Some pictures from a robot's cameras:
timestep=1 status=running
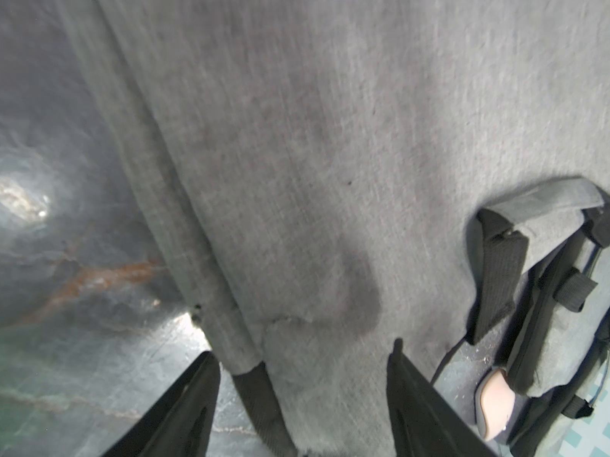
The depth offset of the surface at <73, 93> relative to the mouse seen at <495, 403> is -24.1 cm.
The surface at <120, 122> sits 7.8 cm from the camera.
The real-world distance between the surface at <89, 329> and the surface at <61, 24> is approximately 9.1 cm.
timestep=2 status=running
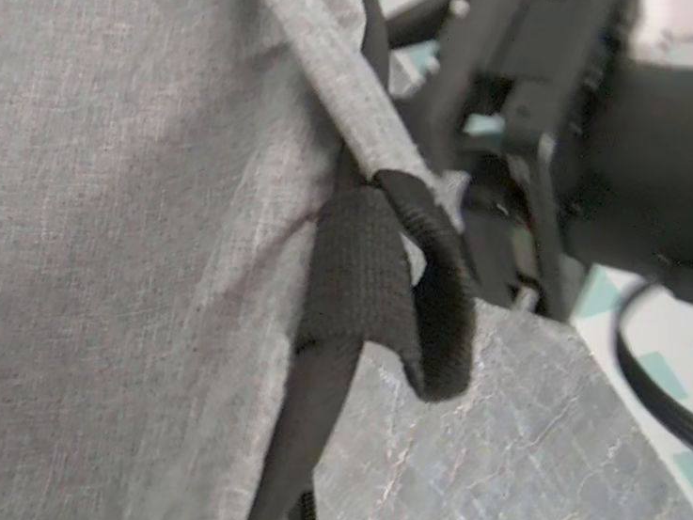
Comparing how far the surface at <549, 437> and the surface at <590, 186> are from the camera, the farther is the surface at <549, 437>.
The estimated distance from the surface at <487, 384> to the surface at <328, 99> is 25.0 cm.
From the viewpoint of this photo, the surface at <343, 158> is 13.0 cm away.
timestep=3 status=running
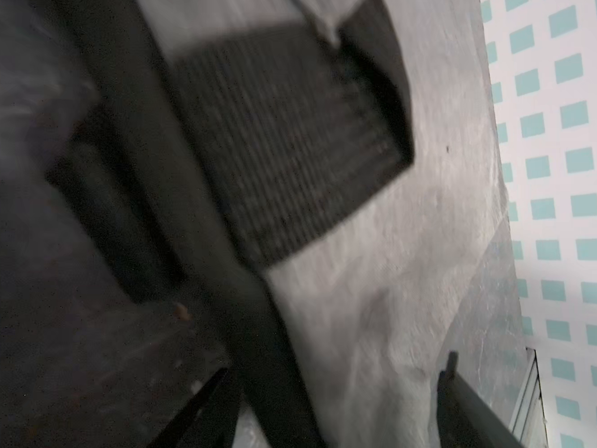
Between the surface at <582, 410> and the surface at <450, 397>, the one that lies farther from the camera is the surface at <582, 410>.
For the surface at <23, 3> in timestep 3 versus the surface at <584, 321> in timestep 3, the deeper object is the surface at <584, 321> in timestep 3.
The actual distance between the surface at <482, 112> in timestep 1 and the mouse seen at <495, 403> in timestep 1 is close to 34.2 cm.
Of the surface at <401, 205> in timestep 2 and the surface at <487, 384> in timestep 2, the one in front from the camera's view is the surface at <401, 205> in timestep 2.
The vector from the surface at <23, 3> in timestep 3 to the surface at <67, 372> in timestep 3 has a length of 8.8 cm.
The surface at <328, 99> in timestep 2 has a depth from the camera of 13.1 cm.
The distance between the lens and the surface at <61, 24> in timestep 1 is 6.8 cm.
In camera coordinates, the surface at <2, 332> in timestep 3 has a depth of 7.7 cm.
